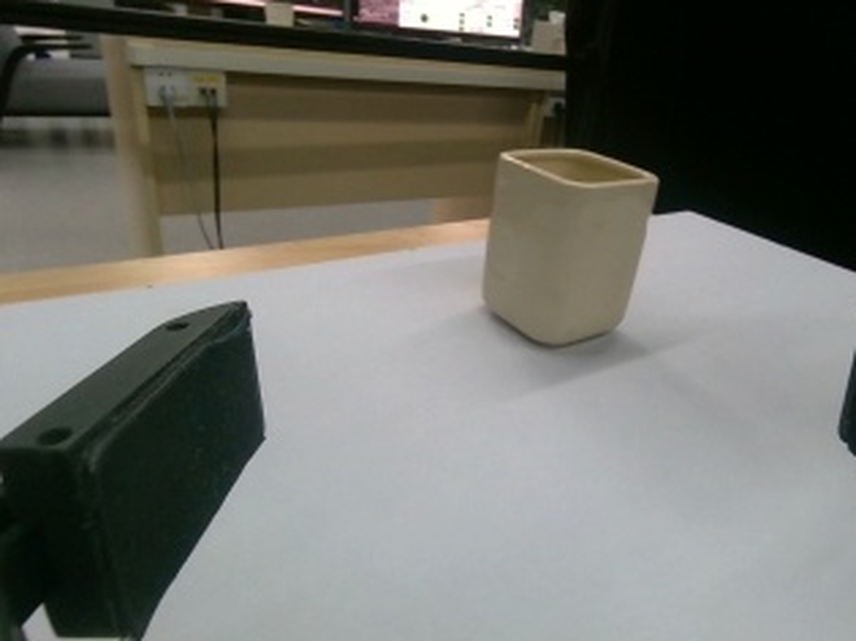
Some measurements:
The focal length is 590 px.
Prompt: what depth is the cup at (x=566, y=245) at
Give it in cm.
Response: 33.9 cm.

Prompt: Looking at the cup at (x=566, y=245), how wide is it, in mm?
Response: 97 mm.

